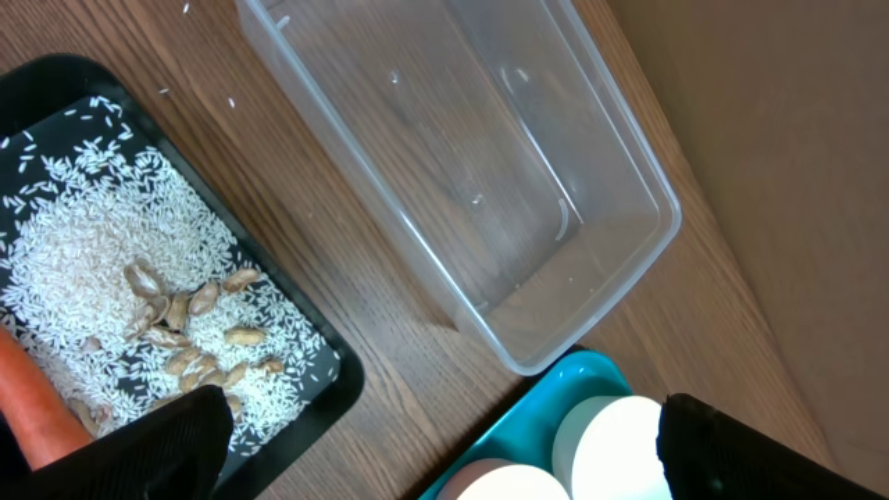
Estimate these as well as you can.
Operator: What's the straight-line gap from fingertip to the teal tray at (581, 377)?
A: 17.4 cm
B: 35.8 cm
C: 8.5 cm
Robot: B
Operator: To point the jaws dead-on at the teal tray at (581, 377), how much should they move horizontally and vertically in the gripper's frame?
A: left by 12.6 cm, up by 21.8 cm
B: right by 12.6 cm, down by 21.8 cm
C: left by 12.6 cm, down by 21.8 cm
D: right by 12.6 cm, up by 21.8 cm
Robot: B
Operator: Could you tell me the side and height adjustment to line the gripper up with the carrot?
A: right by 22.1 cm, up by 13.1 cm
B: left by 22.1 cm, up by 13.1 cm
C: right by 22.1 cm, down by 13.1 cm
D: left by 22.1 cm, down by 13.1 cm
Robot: D
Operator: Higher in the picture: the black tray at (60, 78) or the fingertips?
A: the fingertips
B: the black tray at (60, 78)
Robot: B
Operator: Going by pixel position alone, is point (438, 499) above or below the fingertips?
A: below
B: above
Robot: A
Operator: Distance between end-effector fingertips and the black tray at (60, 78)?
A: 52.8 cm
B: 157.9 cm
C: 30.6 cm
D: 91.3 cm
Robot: C
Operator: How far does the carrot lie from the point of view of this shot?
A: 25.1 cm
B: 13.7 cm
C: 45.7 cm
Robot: A
